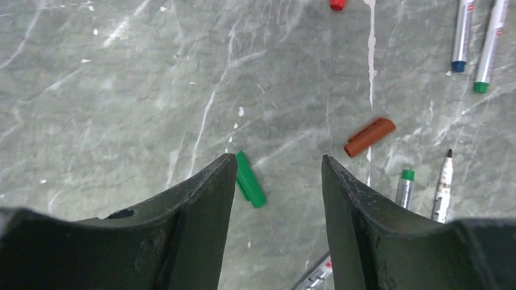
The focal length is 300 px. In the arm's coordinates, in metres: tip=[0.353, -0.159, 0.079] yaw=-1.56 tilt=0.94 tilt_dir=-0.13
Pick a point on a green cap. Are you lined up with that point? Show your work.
Green cap: pixel (249, 181)
Spot straight below the gripper: (264, 153)
Offset right in the image ≈ -0.011 m
Offset up in the image ≈ -0.020 m
Image right, in the arm's axes = (cos(yaw), sin(yaw)) = (cos(-1.56), sin(-1.56)) = (0.011, -1.000)
Image up, in the arm's axes = (-sin(yaw), cos(yaw)) = (1.000, 0.011)
Move = offset right * image right + offset up * image up = -0.011 * (0.011, -1.000) + (-0.020) * (1.000, 0.011) = (-0.020, 0.011) m
New position = tip + move = (0.353, -0.159) + (-0.020, 0.011) = (0.333, -0.148) m
Distance to move = sqrt((-0.020)^2 + 0.011^2) = 0.023 m
Lined up (within 0.02 m)? 0.023 >= 0.02, so no
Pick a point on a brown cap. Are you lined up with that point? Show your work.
Brown cap: pixel (369, 136)
Spot straight below the gripper: (264, 153)
Offset right in the image ≈ 0.078 m
Offset up in the image ≈ 0.013 m
Image right, in the arm's axes = (cos(yaw), sin(yaw)) = (cos(-1.56), sin(-1.56)) = (0.011, -1.000)
Image up, in the arm's axes = (-sin(yaw), cos(yaw)) = (1.000, 0.011)
Move = offset right * image right + offset up * image up = 0.078 * (0.011, -1.000) + 0.013 * (1.000, 0.011) = (0.014, -0.078) m
New position = tip + move = (0.353, -0.159) + (0.014, -0.078) = (0.367, -0.237) m
Distance to move = sqrt(0.014^2 + (-0.078)^2) = 0.079 m
Lined up (within 0.02 m)? 0.079 >= 0.02, so no
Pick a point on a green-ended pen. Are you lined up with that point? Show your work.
Green-ended pen: pixel (406, 187)
Spot straight below the gripper: (264, 153)
Offset right in the image ≈ 0.111 m
Offset up in the image ≈ -0.026 m
Image right, in the arm's axes = (cos(yaw), sin(yaw)) = (cos(-1.56), sin(-1.56)) = (0.011, -1.000)
Image up, in the arm's axes = (-sin(yaw), cos(yaw)) = (1.000, 0.011)
Move = offset right * image right + offset up * image up = 0.111 * (0.011, -1.000) + (-0.026) * (1.000, 0.011) = (-0.025, -0.111) m
New position = tip + move = (0.353, -0.159) + (-0.025, -0.111) = (0.328, -0.270) m
Distance to move = sqrt((-0.025)^2 + (-0.111)^2) = 0.114 m
Lined up (within 0.02 m)? 0.114 >= 0.02, so no
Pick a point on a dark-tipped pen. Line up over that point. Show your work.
Dark-tipped pen: pixel (443, 190)
Spot straight below the gripper: (264, 153)
Offset right in the image ≈ 0.144 m
Offset up in the image ≈ -0.030 m
Image right, in the arm's axes = (cos(yaw), sin(yaw)) = (cos(-1.56), sin(-1.56)) = (0.011, -1.000)
Image up, in the arm's axes = (-sin(yaw), cos(yaw)) = (1.000, 0.011)
Move = offset right * image right + offset up * image up = 0.144 * (0.011, -1.000) + (-0.030) * (1.000, 0.011) = (-0.028, -0.144) m
New position = tip + move = (0.353, -0.159) + (-0.028, -0.144) = (0.325, -0.303) m
Distance to move = sqrt((-0.028)^2 + (-0.144)^2) = 0.147 m
Lined up to begin with (within 0.02 m)? 0.147 >= 0.02, so no
